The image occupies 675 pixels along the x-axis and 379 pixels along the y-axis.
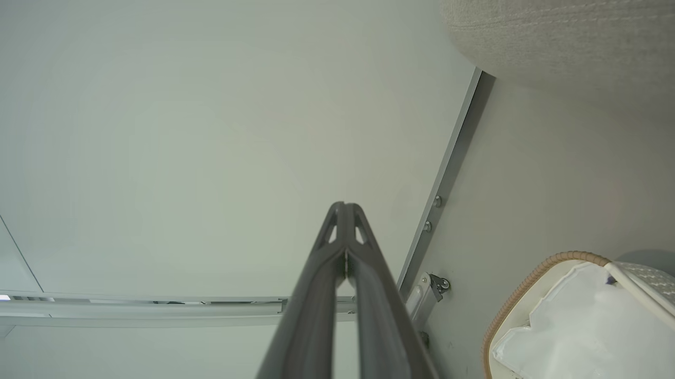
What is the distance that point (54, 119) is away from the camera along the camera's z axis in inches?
20.97

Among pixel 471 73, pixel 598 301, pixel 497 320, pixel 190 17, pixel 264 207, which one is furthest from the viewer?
pixel 264 207

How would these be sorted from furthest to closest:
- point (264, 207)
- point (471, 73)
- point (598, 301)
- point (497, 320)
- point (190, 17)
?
point (264, 207)
point (471, 73)
point (190, 17)
point (497, 320)
point (598, 301)

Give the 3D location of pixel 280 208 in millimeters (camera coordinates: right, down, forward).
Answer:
(-156, 54, 724)

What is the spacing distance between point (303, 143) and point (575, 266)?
548 millimetres

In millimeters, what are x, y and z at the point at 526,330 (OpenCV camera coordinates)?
(299, 224, 397)

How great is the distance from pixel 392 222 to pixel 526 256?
354 mm

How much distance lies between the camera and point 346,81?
1.919 ft

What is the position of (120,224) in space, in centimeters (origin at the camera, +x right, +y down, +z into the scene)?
(-58.1, 9.6, 68.0)

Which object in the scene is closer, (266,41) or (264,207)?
(266,41)

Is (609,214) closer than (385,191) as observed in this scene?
Yes

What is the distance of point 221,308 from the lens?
813mm

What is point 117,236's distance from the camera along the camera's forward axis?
2.285 feet

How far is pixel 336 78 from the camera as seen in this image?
1.904 ft

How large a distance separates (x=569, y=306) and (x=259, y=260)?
729 mm

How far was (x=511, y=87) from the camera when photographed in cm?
59.0

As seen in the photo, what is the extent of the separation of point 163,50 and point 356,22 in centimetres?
39.8

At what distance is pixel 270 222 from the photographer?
742 millimetres

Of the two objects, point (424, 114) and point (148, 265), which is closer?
point (424, 114)

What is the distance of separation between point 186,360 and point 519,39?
0.940 meters

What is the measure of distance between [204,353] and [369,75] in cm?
84.4

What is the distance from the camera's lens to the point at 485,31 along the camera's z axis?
24.4 centimetres

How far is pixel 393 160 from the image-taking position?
697 mm
